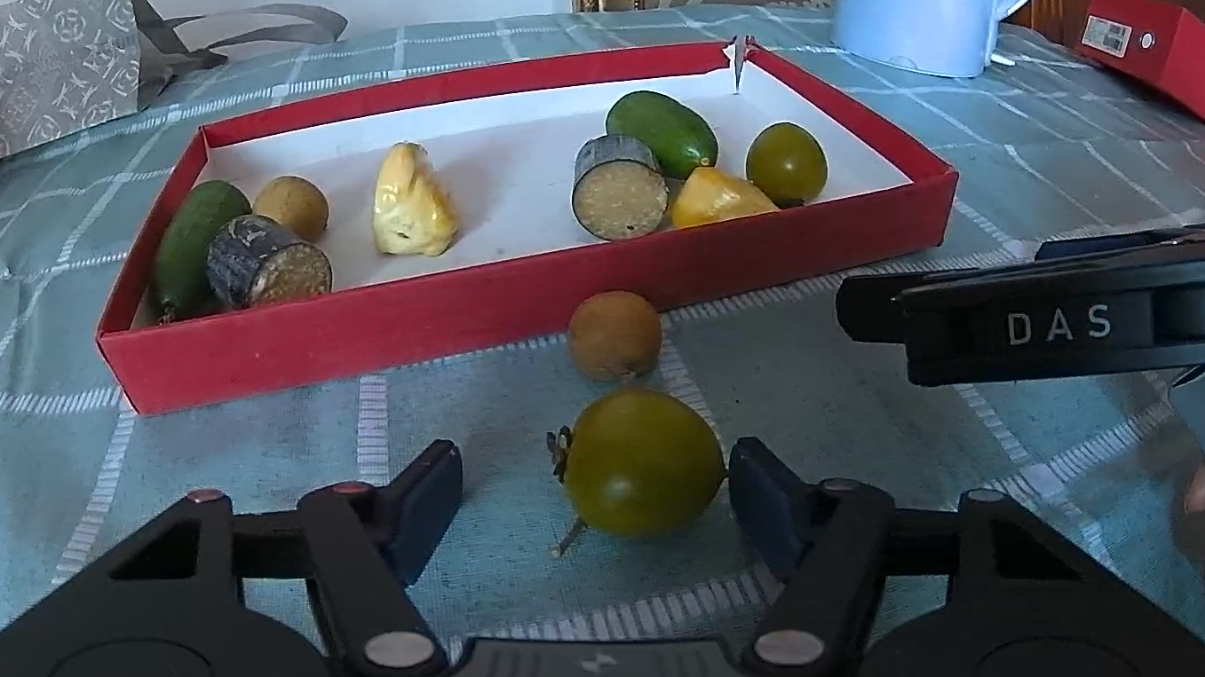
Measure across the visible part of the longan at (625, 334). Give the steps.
Physical size ~ 2.7 cm
Endpoints: (568, 339), (661, 332)
Size in the image = sqrt((661 - 568)**2 + (339 - 332)**2) = 93 px
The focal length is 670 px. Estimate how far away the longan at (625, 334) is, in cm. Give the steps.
Depth = focal length * physical size / size in the image = 670 * 2.7 / 93 = 19.5 cm
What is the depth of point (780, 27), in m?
0.575
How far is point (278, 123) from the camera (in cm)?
31.8
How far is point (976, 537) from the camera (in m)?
0.077
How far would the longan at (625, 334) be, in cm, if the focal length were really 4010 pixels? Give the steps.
Depth = focal length * physical size / size in the image = 4010 * 2.7 / 93 = 116.4 cm
